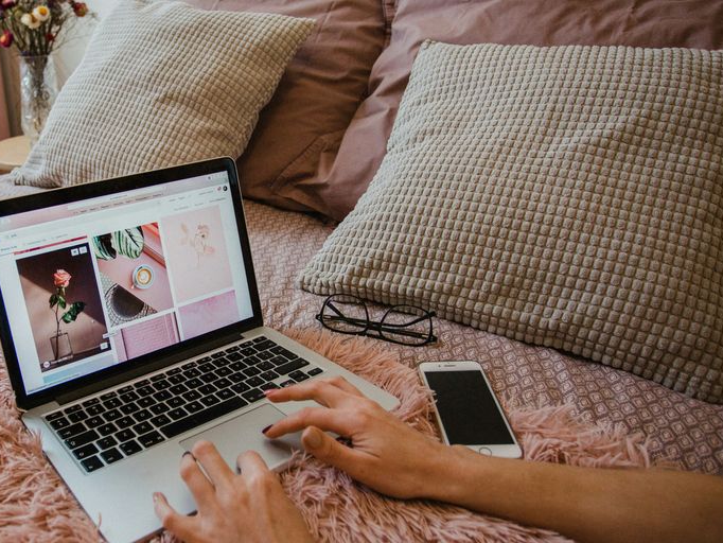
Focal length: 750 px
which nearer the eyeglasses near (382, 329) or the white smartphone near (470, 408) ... The white smartphone.
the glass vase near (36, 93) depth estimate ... 1815 millimetres.
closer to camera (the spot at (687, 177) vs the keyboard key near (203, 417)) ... The keyboard key near (203, 417).
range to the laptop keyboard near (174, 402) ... 732 millimetres.
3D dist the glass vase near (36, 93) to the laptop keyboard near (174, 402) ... 1300 millimetres.
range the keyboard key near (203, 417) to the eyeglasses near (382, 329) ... 278 millimetres.
